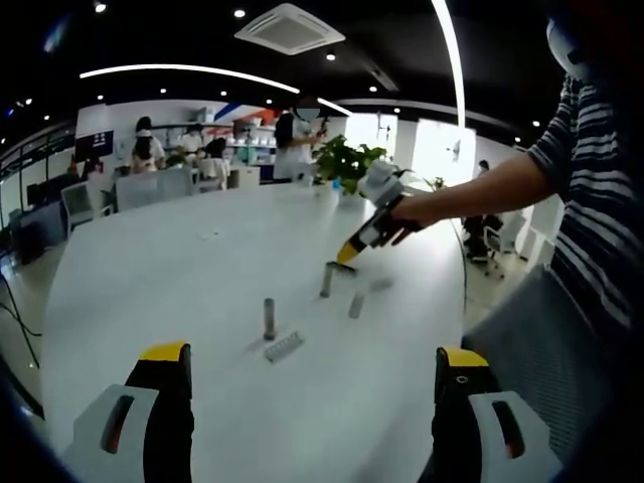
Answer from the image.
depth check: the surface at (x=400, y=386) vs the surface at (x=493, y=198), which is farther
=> The surface at (x=493, y=198)
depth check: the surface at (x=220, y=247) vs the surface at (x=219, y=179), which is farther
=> The surface at (x=219, y=179)
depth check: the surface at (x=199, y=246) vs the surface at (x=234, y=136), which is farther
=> The surface at (x=234, y=136)
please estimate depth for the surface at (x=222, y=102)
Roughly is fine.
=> 404 centimetres
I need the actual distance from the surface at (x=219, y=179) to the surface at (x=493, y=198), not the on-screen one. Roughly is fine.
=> 298 centimetres
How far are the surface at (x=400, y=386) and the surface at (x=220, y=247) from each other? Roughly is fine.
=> 45 centimetres
